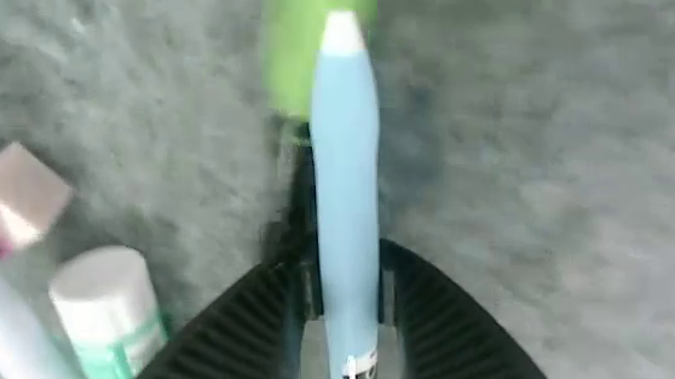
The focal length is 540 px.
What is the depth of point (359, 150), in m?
0.10
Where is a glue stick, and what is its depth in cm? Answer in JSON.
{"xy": [105, 313], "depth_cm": 11.9}
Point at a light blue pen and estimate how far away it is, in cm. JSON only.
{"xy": [344, 143], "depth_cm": 9.7}
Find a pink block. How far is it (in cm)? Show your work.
Pixel: (27, 193)
Edges: (31, 153), (31, 243)
Apparent size = 243 - 153 = 90 px
Physical size ≈ 1.9 cm
Depth = focal length · physical size / apparent size = 540 · 1.9 / 90 = 11.4 cm
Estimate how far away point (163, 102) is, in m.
0.11
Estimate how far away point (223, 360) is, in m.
0.09
